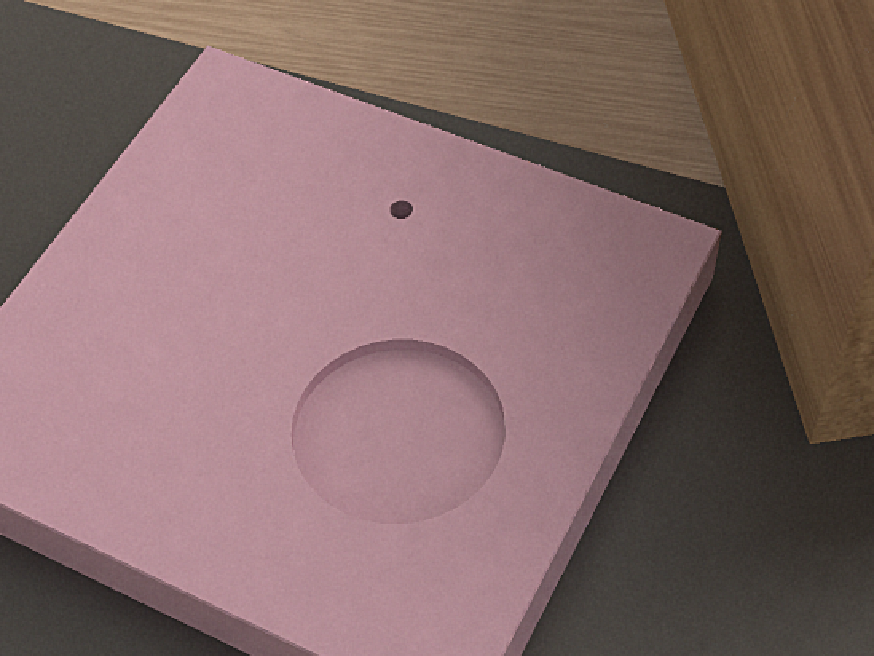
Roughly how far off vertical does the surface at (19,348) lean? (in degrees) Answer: 90°
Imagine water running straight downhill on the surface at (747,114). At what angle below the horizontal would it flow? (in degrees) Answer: 90°
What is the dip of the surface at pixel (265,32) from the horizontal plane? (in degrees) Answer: 0°
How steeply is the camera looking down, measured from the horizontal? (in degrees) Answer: 55°
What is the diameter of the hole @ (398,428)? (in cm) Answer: 5 centimetres
